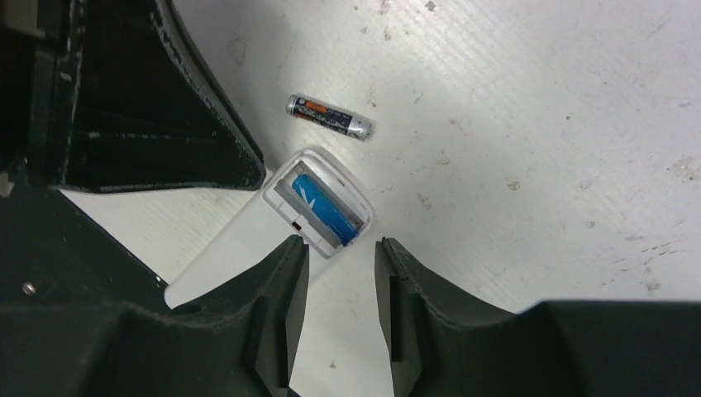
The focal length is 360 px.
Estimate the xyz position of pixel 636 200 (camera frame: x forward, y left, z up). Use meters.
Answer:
(0.172, -0.139, -0.001)

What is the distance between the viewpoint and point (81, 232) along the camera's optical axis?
0.231 m

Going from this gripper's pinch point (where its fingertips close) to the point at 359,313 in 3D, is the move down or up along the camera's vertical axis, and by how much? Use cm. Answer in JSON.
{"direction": "down", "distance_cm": 5.1}

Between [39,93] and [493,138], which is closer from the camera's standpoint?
[39,93]

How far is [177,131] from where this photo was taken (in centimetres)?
13.8

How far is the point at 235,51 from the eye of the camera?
0.590ft

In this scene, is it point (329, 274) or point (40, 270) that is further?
point (40, 270)

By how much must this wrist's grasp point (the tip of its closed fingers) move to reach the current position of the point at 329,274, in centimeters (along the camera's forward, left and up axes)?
(6.2, 0.8, -2.6)

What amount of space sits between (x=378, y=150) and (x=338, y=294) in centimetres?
8.9

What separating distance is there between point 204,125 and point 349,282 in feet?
0.390

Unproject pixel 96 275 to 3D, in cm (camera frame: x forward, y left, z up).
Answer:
(23.9, 16.9, -5.2)

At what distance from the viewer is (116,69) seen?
0.373 ft

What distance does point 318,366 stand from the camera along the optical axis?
233 mm

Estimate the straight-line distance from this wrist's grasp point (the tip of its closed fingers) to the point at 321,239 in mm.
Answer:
39

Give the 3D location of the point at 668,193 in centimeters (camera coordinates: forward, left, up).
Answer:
(16.8, -15.2, 0.2)

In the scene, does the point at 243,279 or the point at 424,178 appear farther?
the point at 424,178

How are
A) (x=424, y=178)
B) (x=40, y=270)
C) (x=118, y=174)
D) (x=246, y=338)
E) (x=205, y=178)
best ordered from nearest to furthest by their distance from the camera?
(x=246, y=338), (x=118, y=174), (x=205, y=178), (x=424, y=178), (x=40, y=270)

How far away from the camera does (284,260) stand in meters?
0.112

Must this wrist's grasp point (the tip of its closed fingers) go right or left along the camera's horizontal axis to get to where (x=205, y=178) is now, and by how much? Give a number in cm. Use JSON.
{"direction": "left", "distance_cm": 6.0}

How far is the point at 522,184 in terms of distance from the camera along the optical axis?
7.00 inches

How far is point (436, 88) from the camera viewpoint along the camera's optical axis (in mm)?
171

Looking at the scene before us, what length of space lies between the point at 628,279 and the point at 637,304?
0.632 ft

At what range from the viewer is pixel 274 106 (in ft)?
0.608

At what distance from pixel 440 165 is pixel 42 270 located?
27.2 cm

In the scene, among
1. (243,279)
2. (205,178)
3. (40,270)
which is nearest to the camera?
(243,279)

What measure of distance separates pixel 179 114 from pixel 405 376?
4.62 inches

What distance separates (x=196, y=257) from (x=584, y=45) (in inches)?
9.14
